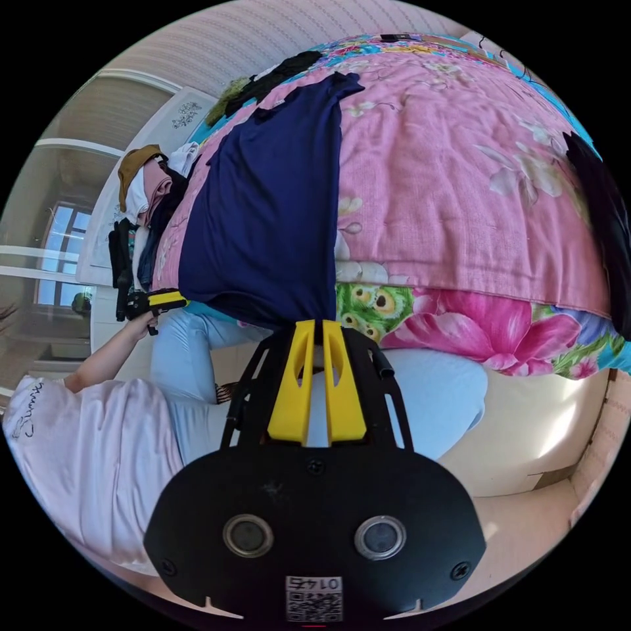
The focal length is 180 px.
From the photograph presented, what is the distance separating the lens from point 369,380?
76 millimetres

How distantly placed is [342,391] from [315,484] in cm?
3.9

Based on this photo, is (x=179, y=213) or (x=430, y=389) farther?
(x=179, y=213)

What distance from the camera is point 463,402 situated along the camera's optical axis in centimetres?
12.4

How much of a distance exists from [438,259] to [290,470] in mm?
180

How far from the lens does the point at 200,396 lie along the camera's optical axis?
331 millimetres

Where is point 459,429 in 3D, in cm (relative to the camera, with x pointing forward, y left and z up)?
(12.1, -13.5, -10.0)

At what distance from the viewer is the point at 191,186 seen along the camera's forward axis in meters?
0.484

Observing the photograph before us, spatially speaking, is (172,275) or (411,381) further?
(172,275)

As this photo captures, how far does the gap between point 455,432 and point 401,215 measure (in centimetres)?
21.0

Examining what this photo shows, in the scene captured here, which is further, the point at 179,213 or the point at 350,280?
the point at 179,213

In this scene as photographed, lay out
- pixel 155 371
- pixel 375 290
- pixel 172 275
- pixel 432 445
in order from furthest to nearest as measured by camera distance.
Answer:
pixel 172 275 → pixel 155 371 → pixel 375 290 → pixel 432 445

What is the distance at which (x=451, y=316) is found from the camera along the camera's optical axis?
0.452 feet

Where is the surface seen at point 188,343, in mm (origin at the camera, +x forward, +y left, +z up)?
(429, 337, -60)

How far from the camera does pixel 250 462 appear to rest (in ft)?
0.144

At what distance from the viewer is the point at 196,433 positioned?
0.665 feet

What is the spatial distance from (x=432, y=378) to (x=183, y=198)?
0.906m

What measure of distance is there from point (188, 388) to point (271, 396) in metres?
0.383

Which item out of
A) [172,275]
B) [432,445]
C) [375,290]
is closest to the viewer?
[432,445]

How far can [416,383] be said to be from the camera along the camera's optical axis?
141 mm

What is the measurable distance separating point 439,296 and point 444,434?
4.96 inches

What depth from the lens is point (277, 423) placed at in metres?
0.061

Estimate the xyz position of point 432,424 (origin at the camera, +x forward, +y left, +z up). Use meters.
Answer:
(0.123, -0.101, -0.088)
